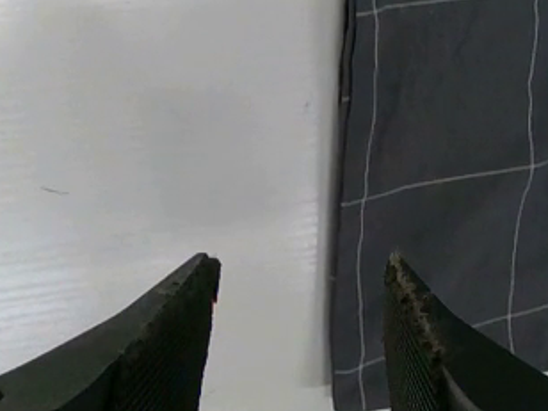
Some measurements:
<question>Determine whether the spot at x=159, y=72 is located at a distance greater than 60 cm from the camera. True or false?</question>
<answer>False</answer>
